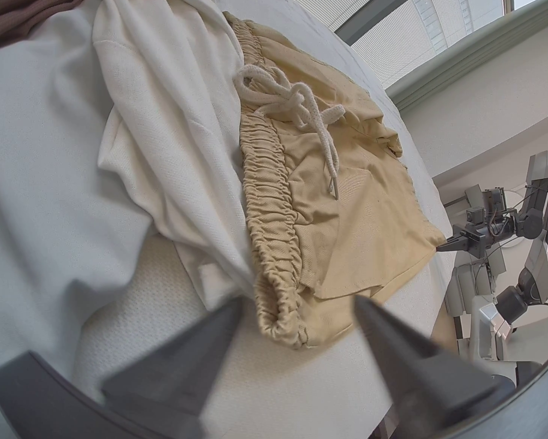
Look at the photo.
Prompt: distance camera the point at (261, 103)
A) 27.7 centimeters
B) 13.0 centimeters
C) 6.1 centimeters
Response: B

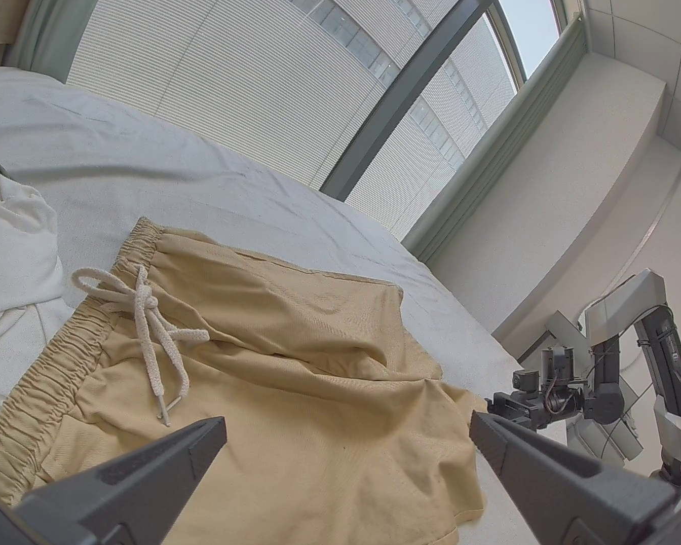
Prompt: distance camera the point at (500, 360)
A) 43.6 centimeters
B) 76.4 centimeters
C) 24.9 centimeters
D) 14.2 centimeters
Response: B

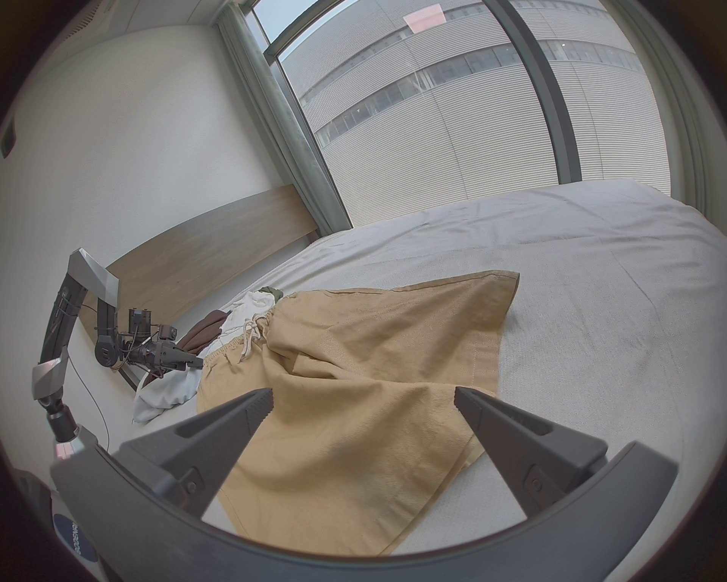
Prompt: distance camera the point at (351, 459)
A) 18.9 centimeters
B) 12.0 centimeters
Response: B

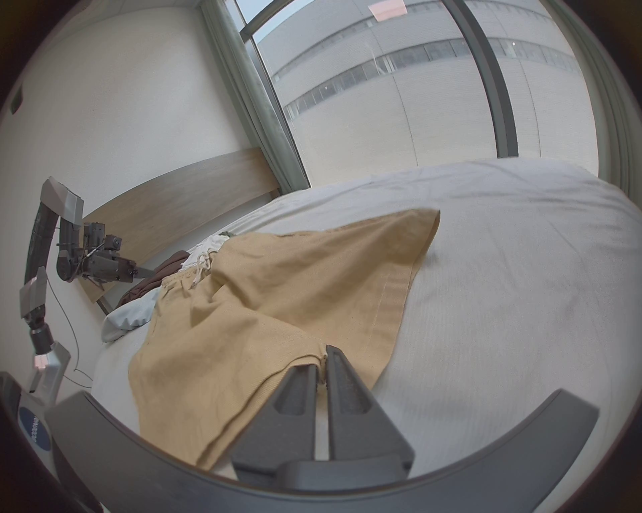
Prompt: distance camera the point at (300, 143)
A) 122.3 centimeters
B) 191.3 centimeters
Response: A

